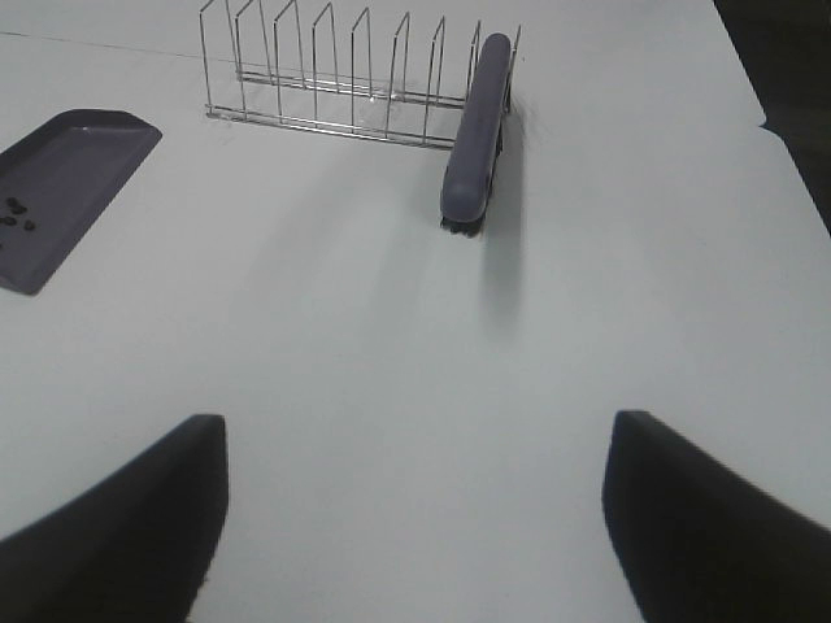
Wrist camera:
How far across, left or right, is the brush from the jaws?
A. right: 5 cm
B. left: 5 cm
A. right: 5 cm
Tool tip moves 18 cm along its heading. Still short of the brush afterwards?
A. Yes
B. No
A. Yes
